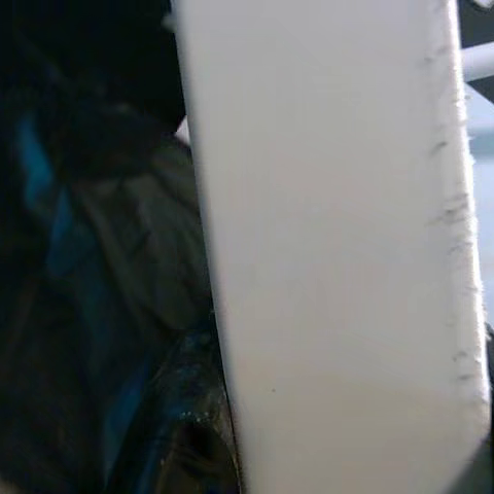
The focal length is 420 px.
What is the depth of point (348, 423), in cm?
6.2
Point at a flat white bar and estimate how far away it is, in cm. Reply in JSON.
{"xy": [338, 258], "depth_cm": 6.1}
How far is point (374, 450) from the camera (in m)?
0.063
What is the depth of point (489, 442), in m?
0.061
